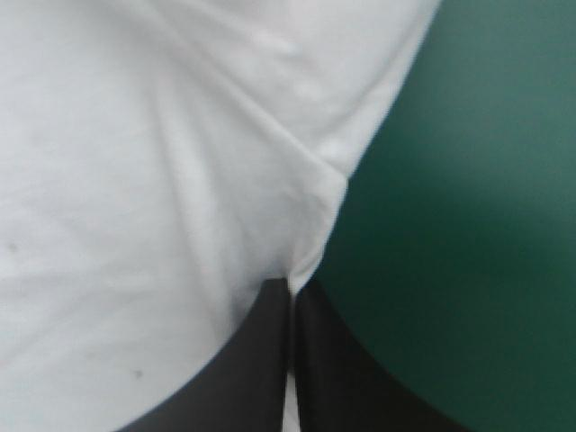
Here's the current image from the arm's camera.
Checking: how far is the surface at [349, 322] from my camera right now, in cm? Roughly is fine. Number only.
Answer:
13
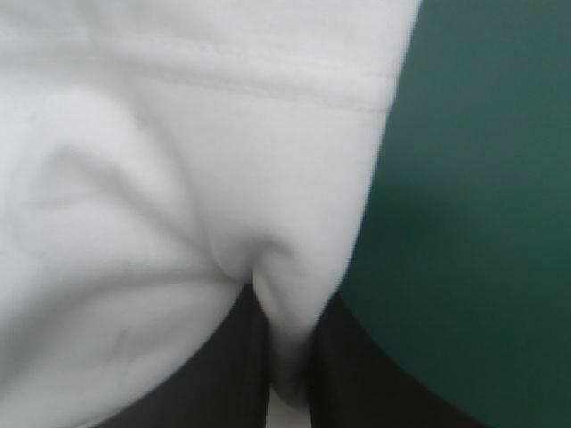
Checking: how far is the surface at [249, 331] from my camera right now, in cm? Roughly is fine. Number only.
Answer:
9
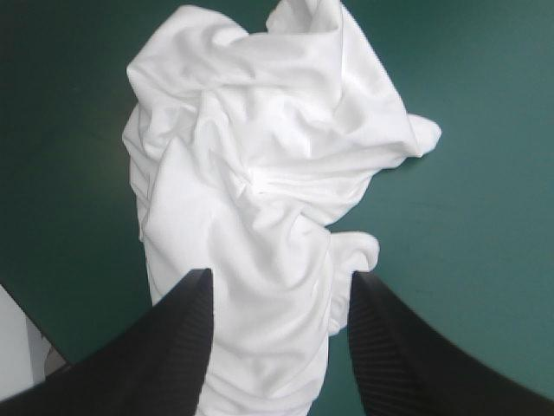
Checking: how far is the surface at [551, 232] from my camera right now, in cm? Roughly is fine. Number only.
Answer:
32
